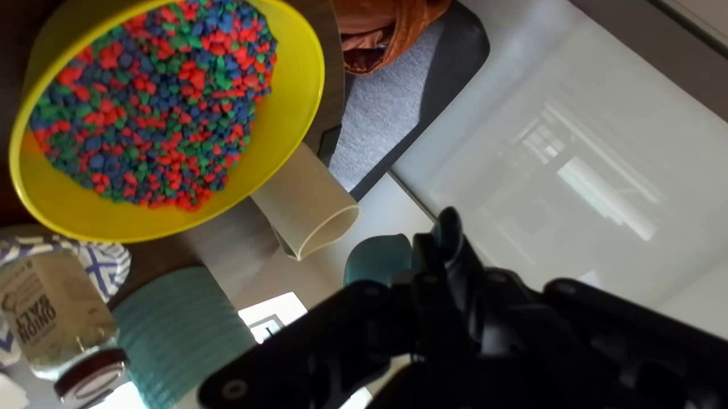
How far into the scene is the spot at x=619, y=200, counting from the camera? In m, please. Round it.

1.5

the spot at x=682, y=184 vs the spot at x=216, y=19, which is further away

spot at x=682, y=184

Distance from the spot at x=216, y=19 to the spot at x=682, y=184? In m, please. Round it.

1.6

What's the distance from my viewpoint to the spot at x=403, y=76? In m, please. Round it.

1.6

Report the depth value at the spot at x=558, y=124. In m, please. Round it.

1.6

